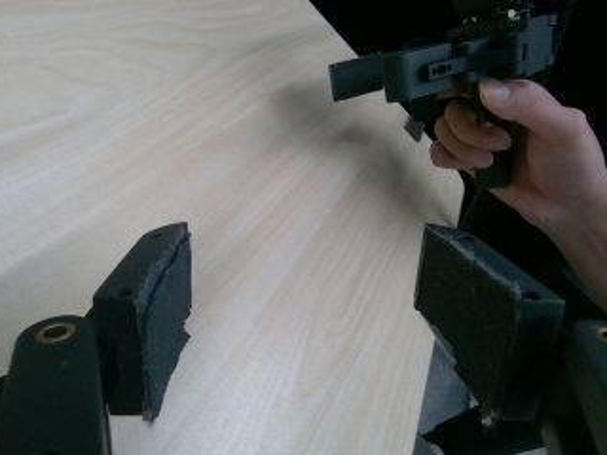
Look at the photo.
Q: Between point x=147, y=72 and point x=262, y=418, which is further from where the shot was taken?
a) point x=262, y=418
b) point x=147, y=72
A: b
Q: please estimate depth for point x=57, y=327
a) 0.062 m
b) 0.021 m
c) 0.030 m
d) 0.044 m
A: a
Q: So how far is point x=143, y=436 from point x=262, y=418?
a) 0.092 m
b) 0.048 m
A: b
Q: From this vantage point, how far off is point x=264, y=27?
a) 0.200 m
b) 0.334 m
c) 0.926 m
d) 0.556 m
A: b
